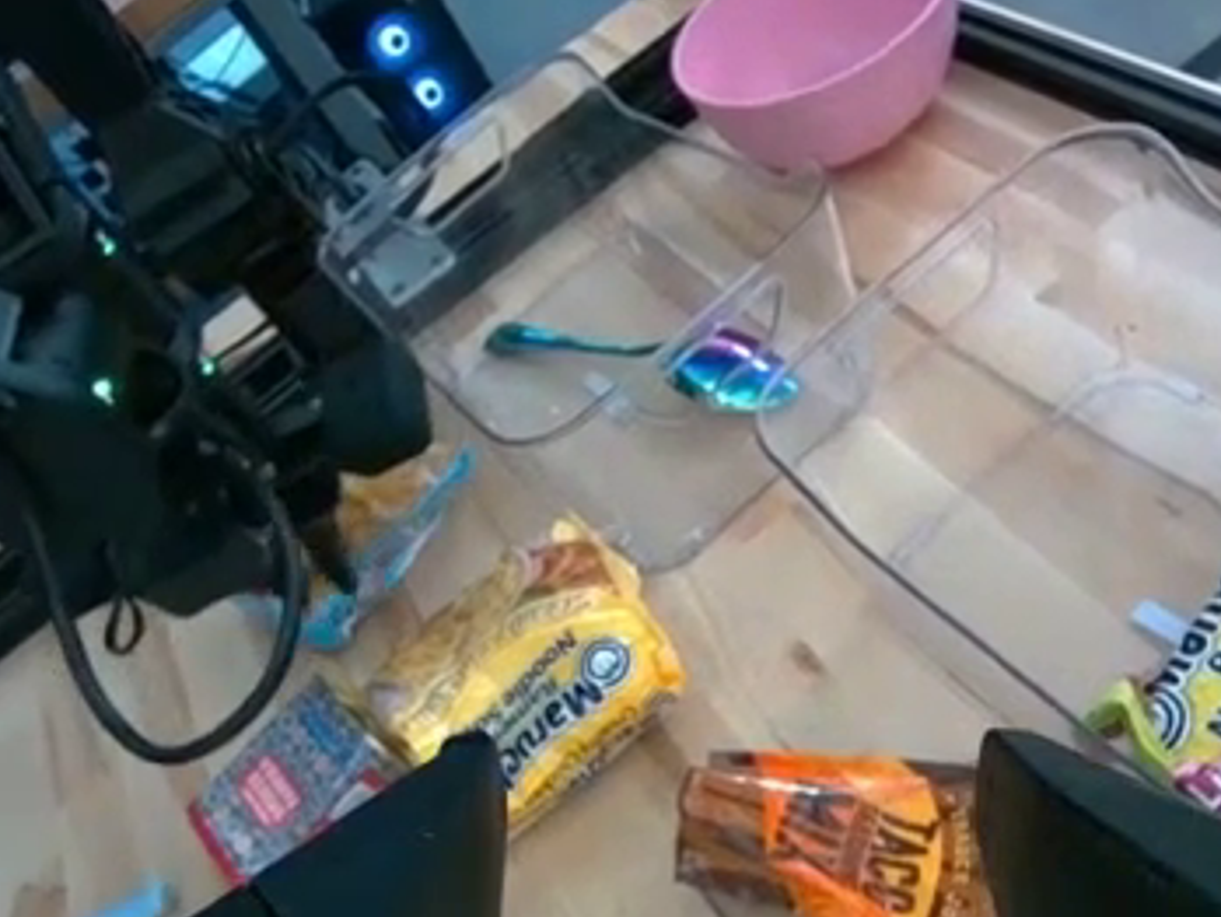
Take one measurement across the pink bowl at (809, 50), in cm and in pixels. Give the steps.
Actual size ≈ 14.0 cm
Opposite edges: (676, 73), (946, 73)
Apparent size = 946 − 676 = 270 px
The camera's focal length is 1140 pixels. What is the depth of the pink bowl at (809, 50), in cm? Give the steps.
Distance from the camera = focal length × actual size ÷ apparent size = 1140 × 14.0 ÷ 270 = 59.1 cm
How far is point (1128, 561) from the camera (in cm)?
40.9
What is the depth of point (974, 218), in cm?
54.1
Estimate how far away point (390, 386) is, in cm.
46.7
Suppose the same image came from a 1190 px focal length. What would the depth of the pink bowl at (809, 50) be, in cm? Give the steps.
Distance from the camera = focal length × actual size ÷ apparent size = 1190 × 14.0 ÷ 270 = 61.7 cm
